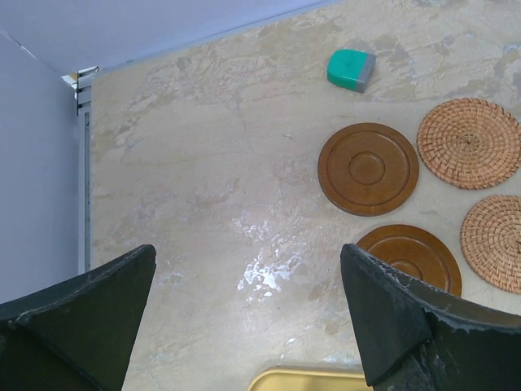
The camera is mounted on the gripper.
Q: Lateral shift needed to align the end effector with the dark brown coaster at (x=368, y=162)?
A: right 0.128 meters
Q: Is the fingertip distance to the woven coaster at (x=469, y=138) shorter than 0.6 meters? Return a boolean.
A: true
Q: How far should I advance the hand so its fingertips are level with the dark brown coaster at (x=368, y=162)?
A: ~0.190 meters
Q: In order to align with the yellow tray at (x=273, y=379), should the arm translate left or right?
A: right
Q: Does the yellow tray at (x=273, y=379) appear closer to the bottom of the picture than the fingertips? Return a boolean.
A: true
